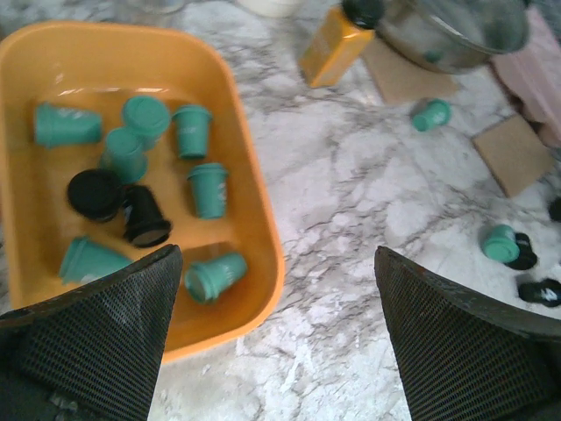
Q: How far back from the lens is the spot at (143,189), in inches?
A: Looks like 10.4 in.
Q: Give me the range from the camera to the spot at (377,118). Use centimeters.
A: The camera is 43.3 cm from the spot at (377,118).
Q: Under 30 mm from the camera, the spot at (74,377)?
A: no
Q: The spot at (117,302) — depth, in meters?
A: That's 0.095 m.
